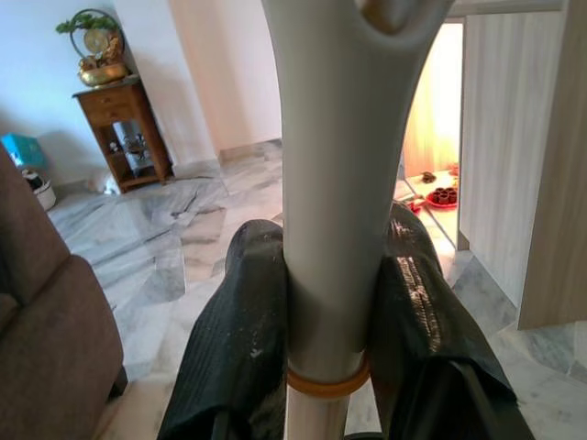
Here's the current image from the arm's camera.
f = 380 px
[INFO] distant one of point x=403, y=119, point x=322, y=376: point x=322, y=376
[INFO] distant one of point x=358, y=315, point x=478, y=234: point x=478, y=234
[INFO] distant one of point x=268, y=285, point x=85, y=352: point x=85, y=352
[INFO] lens-to-point x=295, y=152 distance: 6.3 cm
[INFO] est. distance point x=85, y=352 to point x=268, y=285: 96.7 cm
[INFO] direct distance point x=295, y=152–point x=478, y=234: 119.6 cm
